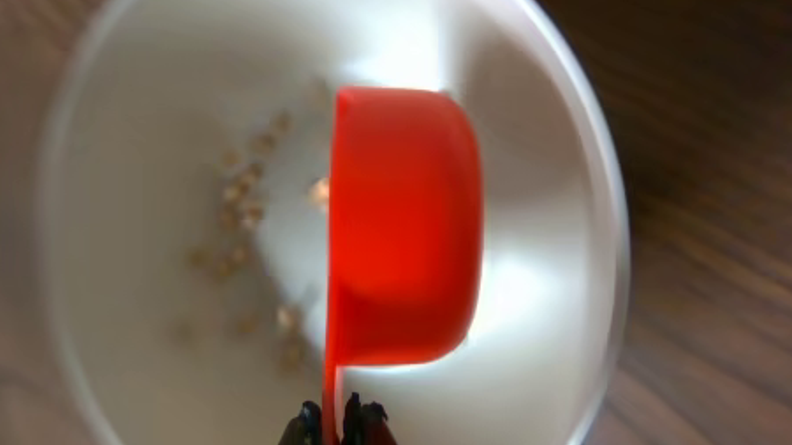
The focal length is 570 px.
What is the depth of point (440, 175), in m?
0.097
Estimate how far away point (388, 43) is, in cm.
17.2
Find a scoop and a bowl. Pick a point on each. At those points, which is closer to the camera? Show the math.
Scoop: at (405, 169), depth ≈ 9.6 cm
Bowl: at (245, 23), depth ≈ 17.3 cm
Comparison: 9.6 < 17.3
Closer to the camera: scoop
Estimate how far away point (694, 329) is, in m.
0.187
